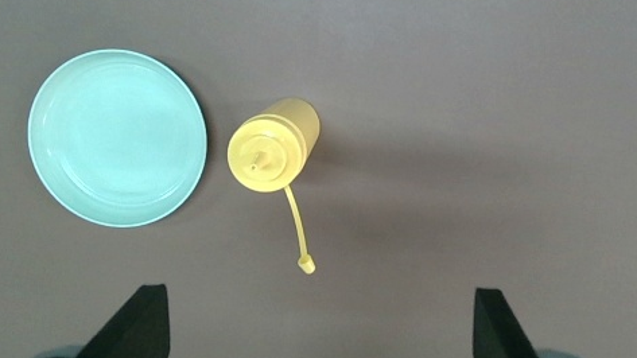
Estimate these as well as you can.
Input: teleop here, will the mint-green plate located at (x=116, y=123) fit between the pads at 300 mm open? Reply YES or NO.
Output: YES.
